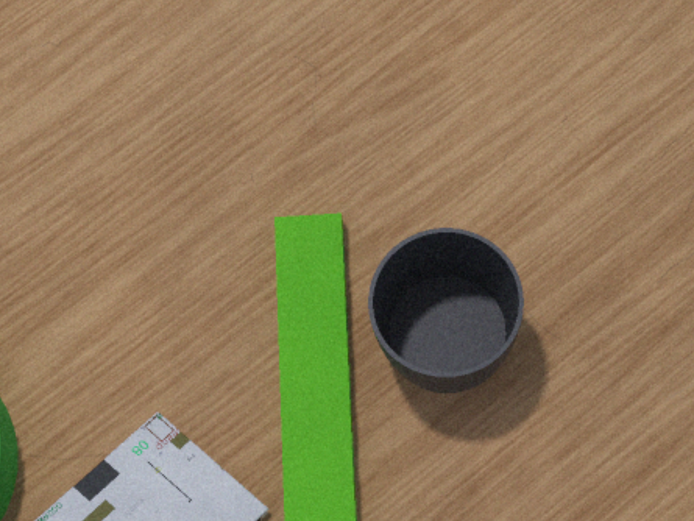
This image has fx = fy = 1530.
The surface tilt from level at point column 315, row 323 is 0°.
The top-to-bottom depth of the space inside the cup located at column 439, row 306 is 0.042m.
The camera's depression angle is 71°.
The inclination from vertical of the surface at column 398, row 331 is 89°.
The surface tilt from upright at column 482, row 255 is 3°.
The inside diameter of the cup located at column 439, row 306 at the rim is 0.054m.
